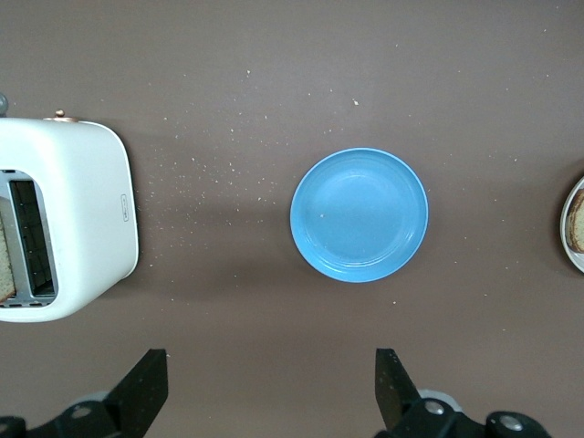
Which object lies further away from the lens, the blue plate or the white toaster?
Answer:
blue plate
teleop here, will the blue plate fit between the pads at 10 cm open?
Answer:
no
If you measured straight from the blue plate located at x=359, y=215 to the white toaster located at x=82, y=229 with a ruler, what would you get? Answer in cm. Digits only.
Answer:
35.9
